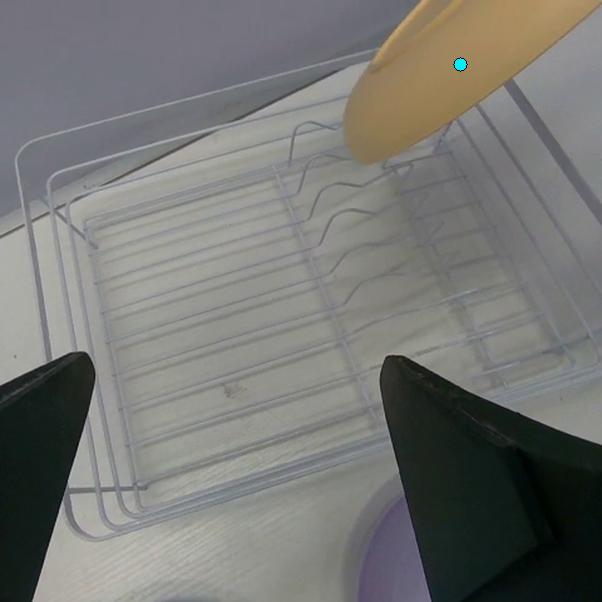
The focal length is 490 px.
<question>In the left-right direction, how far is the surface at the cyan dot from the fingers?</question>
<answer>The sideways correction needed to align the end effector with the surface at the cyan dot is 3.4 inches to the right.</answer>
